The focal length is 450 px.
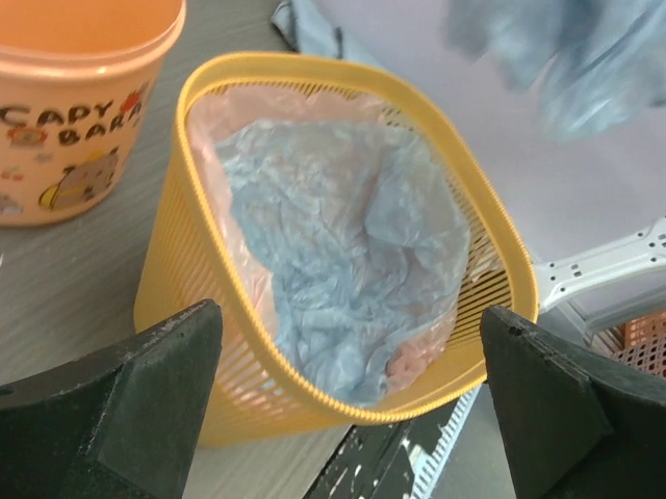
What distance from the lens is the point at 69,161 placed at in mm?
384

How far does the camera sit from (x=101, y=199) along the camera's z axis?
496mm

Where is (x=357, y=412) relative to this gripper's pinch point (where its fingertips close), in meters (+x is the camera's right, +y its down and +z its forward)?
(0.006, 0.059, 0.064)

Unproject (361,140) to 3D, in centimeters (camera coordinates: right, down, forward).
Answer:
(2.7, -9.8, 40.4)

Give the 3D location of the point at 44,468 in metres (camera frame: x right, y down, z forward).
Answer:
(-0.041, 0.032, 0.066)

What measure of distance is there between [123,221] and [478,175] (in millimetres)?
387

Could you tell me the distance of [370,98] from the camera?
0.379 m

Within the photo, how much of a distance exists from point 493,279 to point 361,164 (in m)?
0.157

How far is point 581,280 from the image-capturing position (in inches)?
21.48

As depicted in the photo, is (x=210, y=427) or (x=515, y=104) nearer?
(x=210, y=427)

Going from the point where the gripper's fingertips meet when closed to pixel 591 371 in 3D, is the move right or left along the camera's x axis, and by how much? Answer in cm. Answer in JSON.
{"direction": "right", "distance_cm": 4.3}

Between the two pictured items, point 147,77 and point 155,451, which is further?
point 147,77

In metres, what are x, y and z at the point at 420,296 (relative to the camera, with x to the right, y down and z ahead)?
(0.078, 0.041, 0.390)

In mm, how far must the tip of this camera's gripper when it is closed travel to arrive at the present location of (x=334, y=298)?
263

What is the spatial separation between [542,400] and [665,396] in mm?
32

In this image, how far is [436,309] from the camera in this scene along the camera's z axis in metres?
0.380

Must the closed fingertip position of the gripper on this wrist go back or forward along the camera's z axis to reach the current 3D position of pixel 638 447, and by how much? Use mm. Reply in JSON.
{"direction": "back", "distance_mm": 87}

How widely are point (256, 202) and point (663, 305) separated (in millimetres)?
778

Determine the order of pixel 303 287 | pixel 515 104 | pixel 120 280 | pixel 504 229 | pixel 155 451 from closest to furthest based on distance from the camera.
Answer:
pixel 155 451 < pixel 504 229 < pixel 303 287 < pixel 120 280 < pixel 515 104

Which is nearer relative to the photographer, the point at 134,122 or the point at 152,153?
the point at 134,122

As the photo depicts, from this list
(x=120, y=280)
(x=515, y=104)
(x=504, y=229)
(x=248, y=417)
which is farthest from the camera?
(x=515, y=104)

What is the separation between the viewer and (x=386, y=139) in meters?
0.399

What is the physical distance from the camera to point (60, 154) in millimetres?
370

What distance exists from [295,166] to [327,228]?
0.214 ft

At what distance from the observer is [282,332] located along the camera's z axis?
379 millimetres

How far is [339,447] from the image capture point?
52.3 cm

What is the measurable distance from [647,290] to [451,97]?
512 mm
